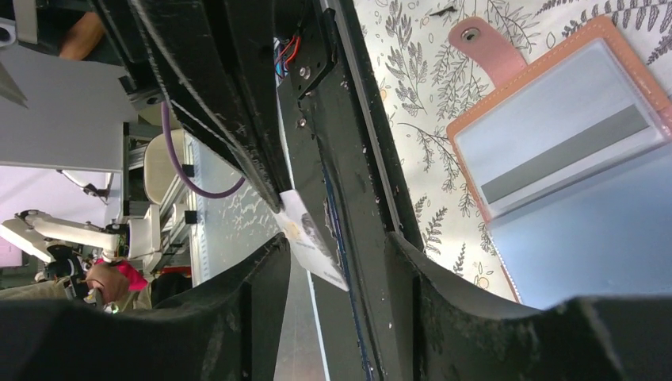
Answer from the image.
[request] What margin of depth does the spot at (165, 173) have over the spot at (66, 339)?
1. 1.295 m 2. 2.748 m 3. 5.835 m
[reply] 1
[request] please estimate depth for the spot at (273, 90)
1. 0.159 m 2. 0.089 m
[reply] 1
[request] hey which is further back, the spot at (484, 305) or the held card located at (313, 238)
1. the held card located at (313, 238) 2. the spot at (484, 305)
[reply] 1
[request] Depth reading at the spot at (354, 69)?
1. 0.714 m 2. 0.074 m 3. 0.335 m 4. 0.157 m
[reply] 3
[request] Give me the depth of the spot at (452, 105).
1. 0.245 m 2. 0.122 m
[reply] 1
[request] What's the length of the vector from the spot at (165, 173) to the held card located at (313, 238)?
1. 1.884 m 2. 1.337 m 3. 2.654 m
[reply] 2
[request] Estimate the distance that separates the spot at (354, 69) and the spot at (484, 305).
1. 0.305 m 2. 0.139 m
[reply] 1
